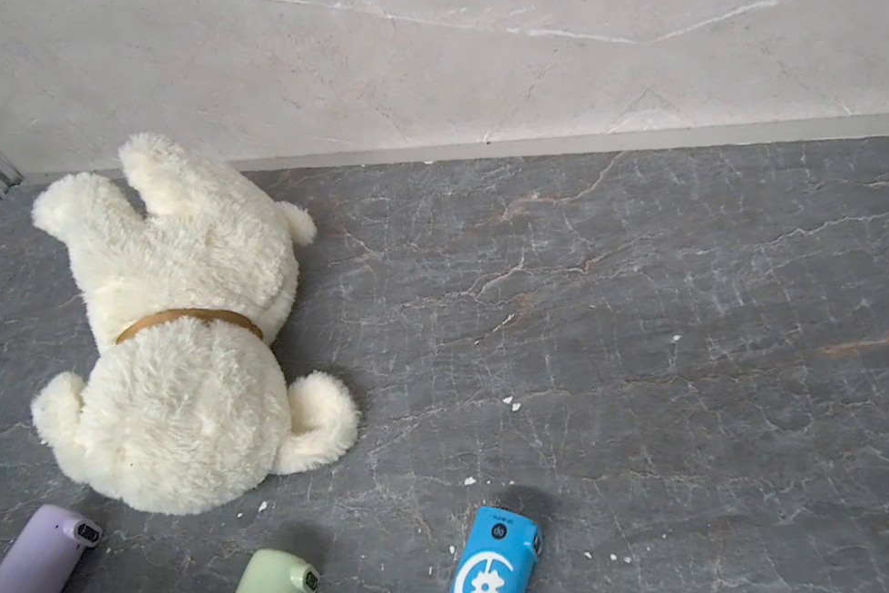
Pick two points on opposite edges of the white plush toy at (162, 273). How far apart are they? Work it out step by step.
Real span ≈ 23.6 cm
Edge pixels: (131, 138), (216, 505)
Span in pixels = √((216 − 131)² + (505 − 138)²) = 377 px
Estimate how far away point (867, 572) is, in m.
0.287
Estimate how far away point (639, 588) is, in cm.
30.8
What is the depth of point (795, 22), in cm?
40.3
